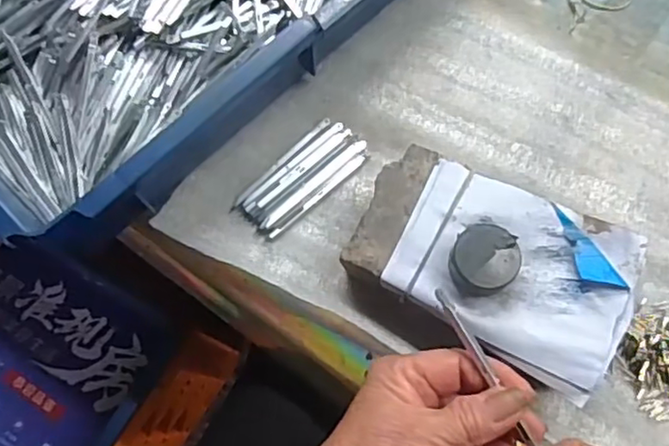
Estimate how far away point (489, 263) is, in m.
0.359
